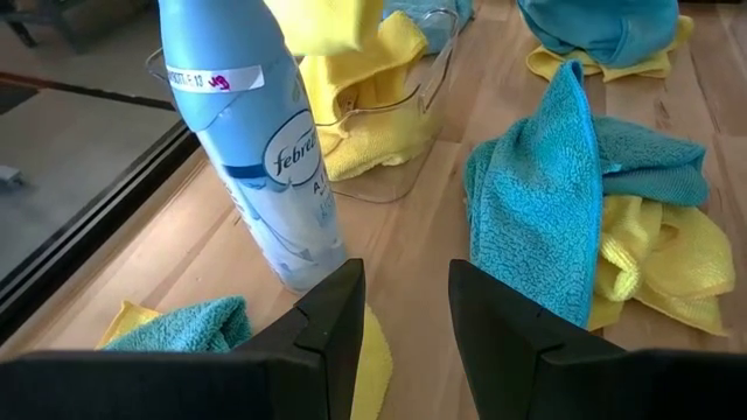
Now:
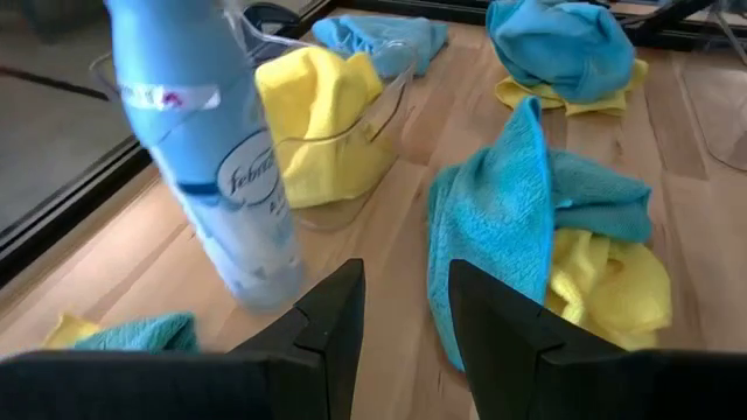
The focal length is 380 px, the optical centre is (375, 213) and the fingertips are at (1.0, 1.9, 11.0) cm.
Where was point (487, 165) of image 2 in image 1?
[526, 136]
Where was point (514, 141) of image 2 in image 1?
[554, 109]
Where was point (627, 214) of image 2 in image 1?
[680, 177]
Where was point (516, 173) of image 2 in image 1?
[558, 141]
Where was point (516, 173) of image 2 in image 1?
[559, 141]
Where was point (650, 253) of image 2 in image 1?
[706, 217]
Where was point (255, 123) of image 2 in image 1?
[297, 102]
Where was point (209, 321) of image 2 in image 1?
[259, 303]
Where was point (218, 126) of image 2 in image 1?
[264, 107]
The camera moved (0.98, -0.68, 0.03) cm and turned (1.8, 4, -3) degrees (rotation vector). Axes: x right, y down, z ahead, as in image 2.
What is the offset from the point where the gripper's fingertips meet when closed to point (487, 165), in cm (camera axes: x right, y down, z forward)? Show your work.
In image 1: (526, 136)
Lens distortion: small
Corrected for the turn = (526, 136) rotated by (-1.8, -4, 3) degrees = (499, 157)
Parallax in x = 499 − 487 = 12 px
Pixels from centre = 499 − 375 = 124 px
Depth = (focal length × move right − pixels from centre × move ahead) ÷ parallax = (380 × 0.98 − 124 × 0.03) ÷ 12 = (372.4 − 3.72) ÷ 12 = 368.68 ÷ 12 = 30.7 cm
Right of the camera = (x − centre x) × depth ÷ focal length = (487 − 375) × 30.7 ÷ 380 = 9.0 cm
Down from the camera = (y − centre y) × depth ÷ focal length = (165 − 213) × 30.7 ÷ 380 = -3.9 cm
From the fingertips = (right, down, depth) − fingertips = (9.0, -3.9, 30.7) − (1.0, 1.9, 11.0) = (8.0, -5.8, 19.7) cm
Between the fingers? no
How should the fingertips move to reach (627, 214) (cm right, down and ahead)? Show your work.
In image 1: (680, 177)
Lens distortion: small, but the point shifts too little to triangulate reliably
Depth by eye ≈ 27.0 cm
Right of the camera ≈ 18.1 cm
Down from the camera ≈ 0.0 cm
From the fingertips = (right, down, depth) − fingertips = (18.1, 0.0, 27.0) − (1.0, 1.9, 11.0) = (17.1, -1.9, 16.0) cm
Between the fingers? no
